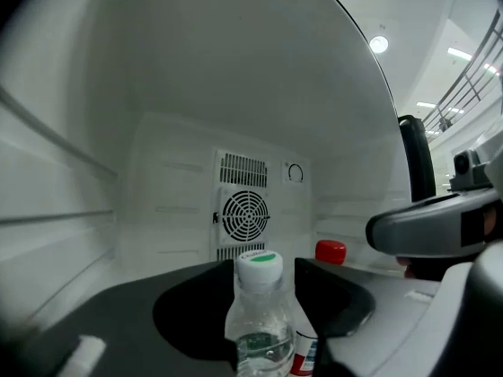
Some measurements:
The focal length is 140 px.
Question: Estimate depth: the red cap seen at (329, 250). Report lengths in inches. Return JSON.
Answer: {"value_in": 4.8}

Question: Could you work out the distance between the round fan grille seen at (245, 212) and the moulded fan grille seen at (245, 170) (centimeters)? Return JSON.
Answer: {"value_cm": 6.6}

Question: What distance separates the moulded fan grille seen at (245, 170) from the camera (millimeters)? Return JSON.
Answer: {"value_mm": 214}

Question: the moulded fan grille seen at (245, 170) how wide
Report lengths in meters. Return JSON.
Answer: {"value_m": 0.044}

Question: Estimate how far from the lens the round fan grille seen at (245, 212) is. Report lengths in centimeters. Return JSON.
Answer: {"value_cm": 20.1}

